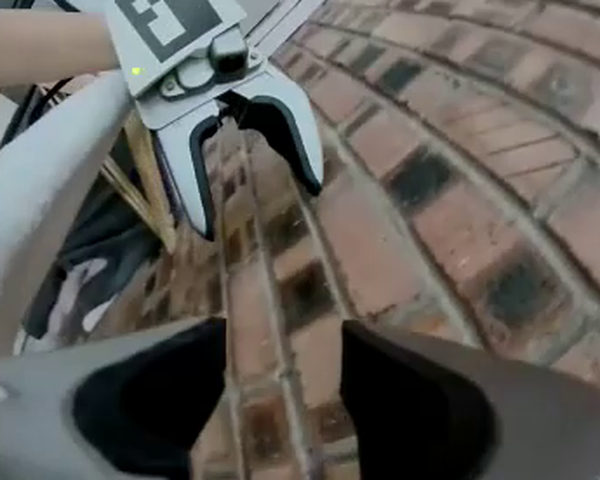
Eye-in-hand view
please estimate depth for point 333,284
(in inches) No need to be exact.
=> 8 inches
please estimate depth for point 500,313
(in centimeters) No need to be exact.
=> 12 centimeters
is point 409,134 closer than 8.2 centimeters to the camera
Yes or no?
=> no
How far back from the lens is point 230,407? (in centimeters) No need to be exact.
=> 21 centimeters
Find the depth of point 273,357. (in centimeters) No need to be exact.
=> 21 centimeters
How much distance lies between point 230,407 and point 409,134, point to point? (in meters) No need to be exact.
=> 0.28 meters
